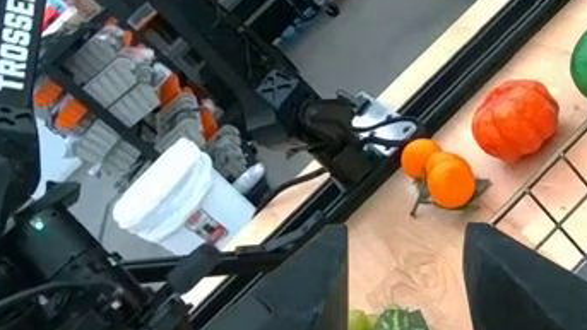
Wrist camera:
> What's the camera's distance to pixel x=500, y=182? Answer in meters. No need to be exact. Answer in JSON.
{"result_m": 0.50}
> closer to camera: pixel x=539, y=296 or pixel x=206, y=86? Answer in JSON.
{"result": "pixel x=539, y=296"}
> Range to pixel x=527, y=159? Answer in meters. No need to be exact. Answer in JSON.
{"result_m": 0.49}
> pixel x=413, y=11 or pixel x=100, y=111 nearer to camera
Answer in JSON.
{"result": "pixel x=100, y=111"}
